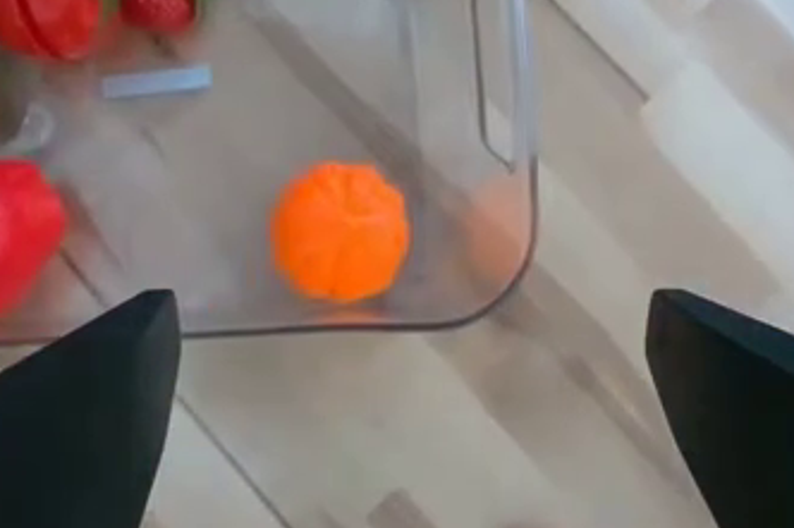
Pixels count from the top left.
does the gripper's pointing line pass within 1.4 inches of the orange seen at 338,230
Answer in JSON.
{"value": false}
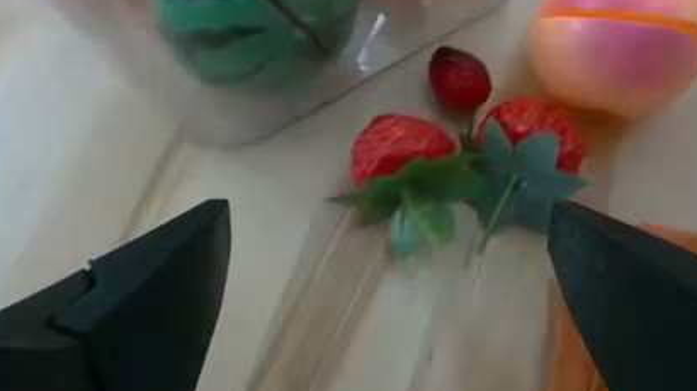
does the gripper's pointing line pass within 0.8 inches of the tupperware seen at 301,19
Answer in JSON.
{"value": false}
